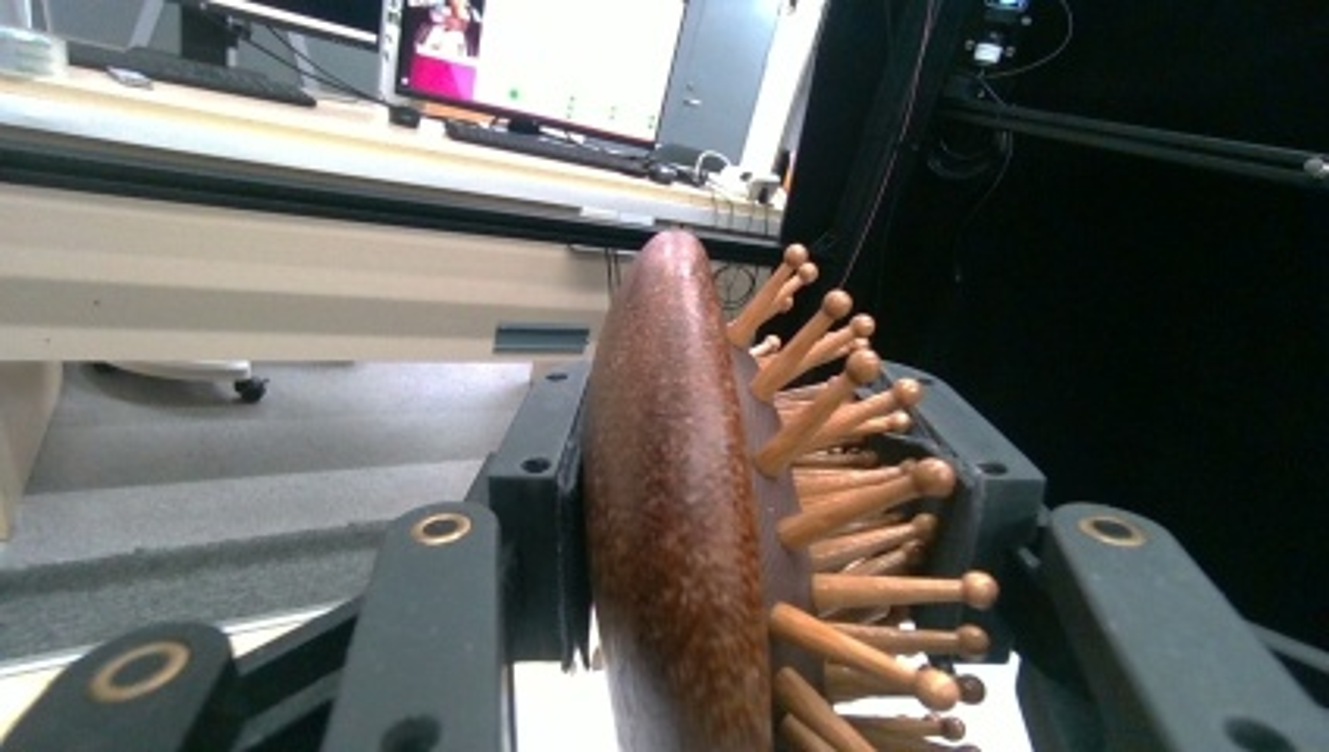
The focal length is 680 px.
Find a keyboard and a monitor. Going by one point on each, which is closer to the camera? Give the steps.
Keyboard: pixel (167, 70), depth ≈ 114.4 cm
Monitor: pixel (546, 64), depth ≈ 151.0 cm
Comparison: 114.4 < 151.0
Closer to the camera: keyboard
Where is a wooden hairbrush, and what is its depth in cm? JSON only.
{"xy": [722, 449], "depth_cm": 7.5}
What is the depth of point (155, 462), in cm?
135.5
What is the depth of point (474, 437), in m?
1.740
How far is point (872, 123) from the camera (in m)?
1.250
